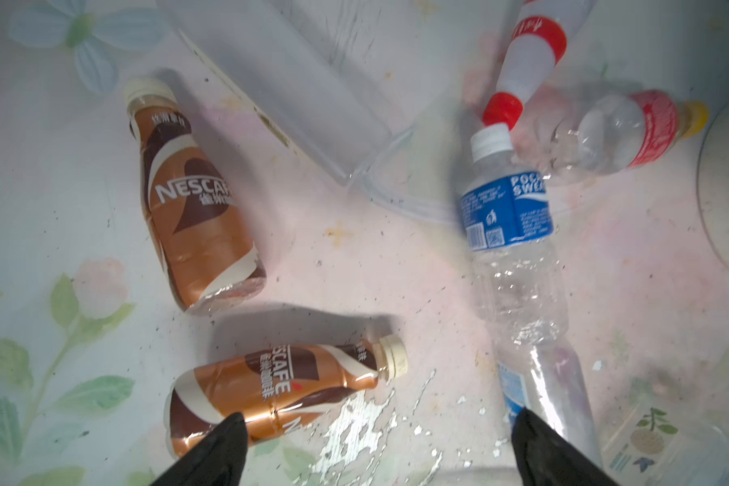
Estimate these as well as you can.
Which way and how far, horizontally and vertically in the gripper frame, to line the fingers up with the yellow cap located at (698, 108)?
Right: 28.5cm and up: 9.2cm.
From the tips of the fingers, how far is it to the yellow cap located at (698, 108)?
Approximately 36.8cm.
